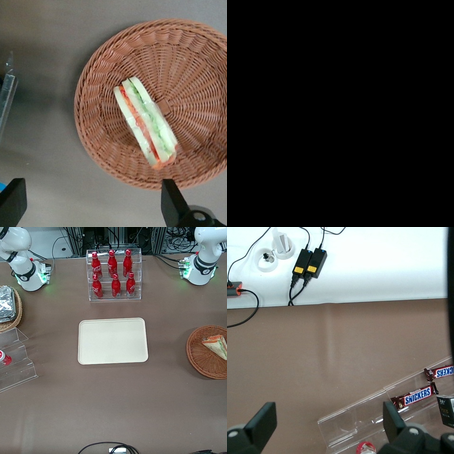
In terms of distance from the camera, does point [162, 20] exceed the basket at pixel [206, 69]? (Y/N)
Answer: N.
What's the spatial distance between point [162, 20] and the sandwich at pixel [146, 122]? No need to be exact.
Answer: 6 inches.
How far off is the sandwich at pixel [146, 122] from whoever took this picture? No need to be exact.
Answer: 14 inches.
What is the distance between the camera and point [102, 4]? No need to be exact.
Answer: 15 inches.
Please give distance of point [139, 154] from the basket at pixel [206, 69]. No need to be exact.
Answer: 8 inches.
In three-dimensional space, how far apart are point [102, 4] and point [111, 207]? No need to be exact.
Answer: 16 inches.
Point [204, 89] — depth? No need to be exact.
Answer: 15 inches.
